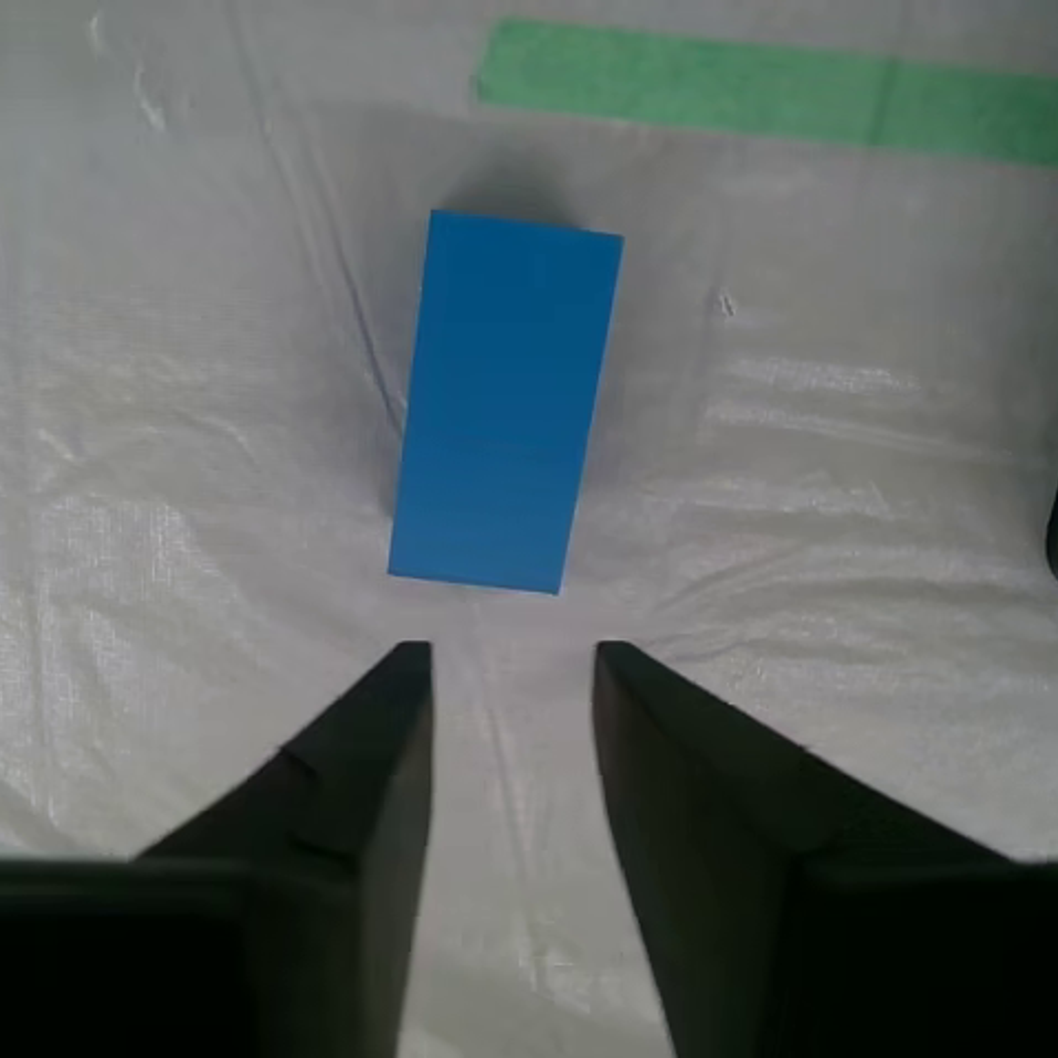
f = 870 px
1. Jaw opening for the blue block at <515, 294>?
The blue block at <515, 294>: about 0.039 m.
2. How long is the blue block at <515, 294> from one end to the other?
close to 0.078 m
